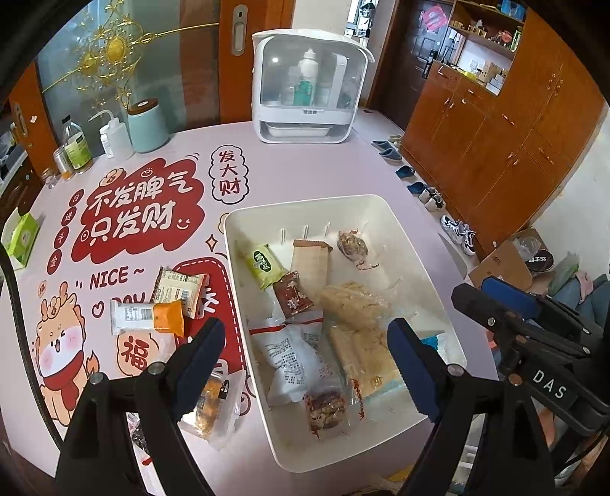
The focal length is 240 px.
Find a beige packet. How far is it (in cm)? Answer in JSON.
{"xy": [172, 286], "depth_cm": 30.0}
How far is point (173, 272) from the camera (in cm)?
31.0
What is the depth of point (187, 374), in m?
0.073
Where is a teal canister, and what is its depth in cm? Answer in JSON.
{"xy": [149, 133], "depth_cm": 44.6}
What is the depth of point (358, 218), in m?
0.379
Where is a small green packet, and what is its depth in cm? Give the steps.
Location: (263, 264)
Edge pixels: (253, 274), (275, 257)
Size in pixels = sqrt((275 - 253)^2 + (274 - 257)^2) = 28 px
Real size ≈ 4.1 cm
Distance = focal length * real size / size in pixels = 240 * 4.1 / 28 = 35.1 cm
